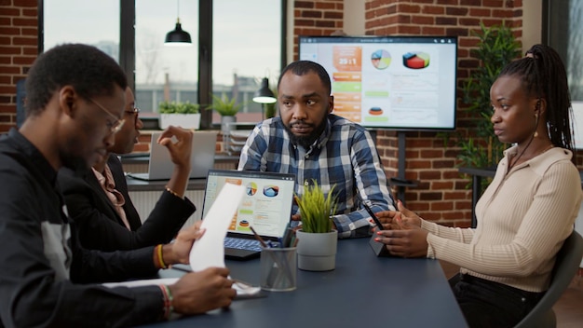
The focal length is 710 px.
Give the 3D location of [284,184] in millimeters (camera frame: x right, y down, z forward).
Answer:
(-21, 64, 2193)

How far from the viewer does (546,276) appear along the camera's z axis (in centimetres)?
205

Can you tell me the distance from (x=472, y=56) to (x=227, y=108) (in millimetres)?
2384

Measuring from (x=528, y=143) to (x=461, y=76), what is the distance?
12.7ft

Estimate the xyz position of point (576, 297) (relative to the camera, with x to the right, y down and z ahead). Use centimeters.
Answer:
(183, 86, 459)

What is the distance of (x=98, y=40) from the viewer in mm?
6809

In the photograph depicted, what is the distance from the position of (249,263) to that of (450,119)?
12.9ft

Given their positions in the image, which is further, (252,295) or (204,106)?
(204,106)

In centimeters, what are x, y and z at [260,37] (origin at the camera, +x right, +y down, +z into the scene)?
(-32, -129, 730)

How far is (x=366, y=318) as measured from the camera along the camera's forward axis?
4.90 ft

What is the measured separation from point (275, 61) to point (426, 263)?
18.0 ft

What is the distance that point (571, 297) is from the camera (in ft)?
15.1

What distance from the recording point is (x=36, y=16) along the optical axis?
6.44 meters

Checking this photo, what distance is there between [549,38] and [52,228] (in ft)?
17.2

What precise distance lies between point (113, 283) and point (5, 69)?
5258mm

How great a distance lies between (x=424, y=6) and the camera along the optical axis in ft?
19.4

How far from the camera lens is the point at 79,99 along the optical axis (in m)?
1.40

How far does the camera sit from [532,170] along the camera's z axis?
6.86 feet

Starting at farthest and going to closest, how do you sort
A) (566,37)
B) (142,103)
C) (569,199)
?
(142,103)
(566,37)
(569,199)

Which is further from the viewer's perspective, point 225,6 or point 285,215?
point 225,6

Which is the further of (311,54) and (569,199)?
(311,54)

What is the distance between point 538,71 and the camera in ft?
7.01

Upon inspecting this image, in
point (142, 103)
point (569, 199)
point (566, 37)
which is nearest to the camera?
point (569, 199)
